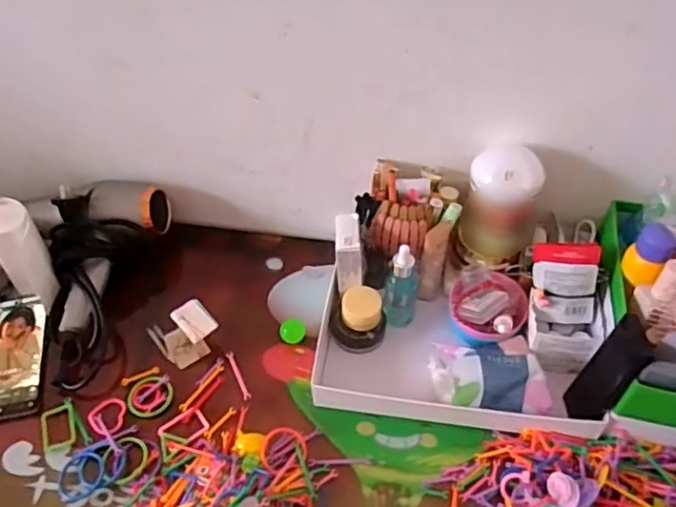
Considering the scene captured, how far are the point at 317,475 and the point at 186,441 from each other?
142mm

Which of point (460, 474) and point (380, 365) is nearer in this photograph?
point (460, 474)

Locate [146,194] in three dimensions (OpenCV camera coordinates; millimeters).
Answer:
(-228, -70, 741)

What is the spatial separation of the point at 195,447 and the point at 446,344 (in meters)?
0.286

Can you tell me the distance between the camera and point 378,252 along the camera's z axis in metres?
0.688

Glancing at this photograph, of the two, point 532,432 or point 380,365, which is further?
point 380,365

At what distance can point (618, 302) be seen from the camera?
62.6 centimetres

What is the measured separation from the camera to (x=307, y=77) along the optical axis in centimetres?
62.5

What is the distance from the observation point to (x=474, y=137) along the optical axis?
653 mm

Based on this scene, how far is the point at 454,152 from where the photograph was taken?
668mm

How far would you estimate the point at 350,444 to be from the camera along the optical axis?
0.638 metres

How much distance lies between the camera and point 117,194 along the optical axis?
742mm

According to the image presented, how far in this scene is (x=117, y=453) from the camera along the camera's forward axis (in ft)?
2.054

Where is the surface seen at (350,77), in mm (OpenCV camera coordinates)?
(13, -178, 621)

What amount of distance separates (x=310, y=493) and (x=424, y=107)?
0.404 metres

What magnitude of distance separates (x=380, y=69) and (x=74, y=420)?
0.481 m

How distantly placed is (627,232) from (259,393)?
43.7 cm

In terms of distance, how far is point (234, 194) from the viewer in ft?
2.679

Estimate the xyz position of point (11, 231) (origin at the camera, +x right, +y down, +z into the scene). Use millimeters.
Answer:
(-351, -24, 673)

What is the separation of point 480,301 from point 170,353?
343mm
